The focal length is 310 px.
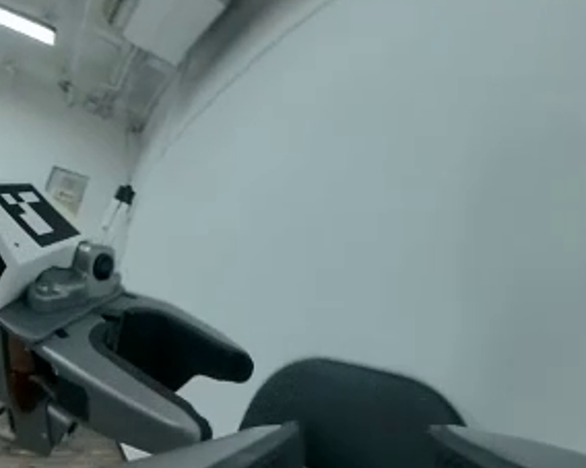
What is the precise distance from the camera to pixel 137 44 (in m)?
1.868

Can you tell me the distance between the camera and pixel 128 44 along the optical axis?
2.183 metres

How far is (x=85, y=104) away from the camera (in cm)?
280.1

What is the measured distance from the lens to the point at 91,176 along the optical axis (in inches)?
111.41

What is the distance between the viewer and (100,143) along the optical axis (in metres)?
2.902

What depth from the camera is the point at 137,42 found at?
6.076 ft

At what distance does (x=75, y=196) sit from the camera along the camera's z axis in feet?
8.951

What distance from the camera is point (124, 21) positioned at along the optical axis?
172.9cm

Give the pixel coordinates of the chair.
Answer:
(345,419)
